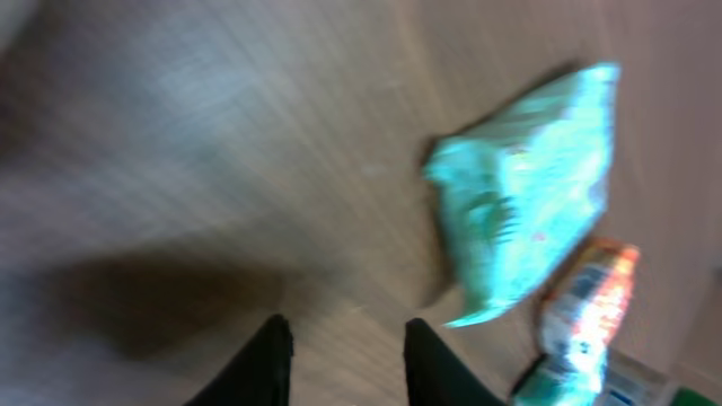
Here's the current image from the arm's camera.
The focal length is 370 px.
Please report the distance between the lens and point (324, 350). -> About 5.0 inches.
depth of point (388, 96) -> About 4.5 inches.
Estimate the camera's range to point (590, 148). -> About 6.4 inches.
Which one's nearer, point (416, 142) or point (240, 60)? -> Point (240, 60).
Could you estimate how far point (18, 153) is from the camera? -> About 2.6 inches.
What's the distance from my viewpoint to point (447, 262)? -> About 6.2 inches.
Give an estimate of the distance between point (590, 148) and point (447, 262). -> About 3.2 inches.
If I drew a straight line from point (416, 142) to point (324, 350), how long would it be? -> About 3.1 inches.
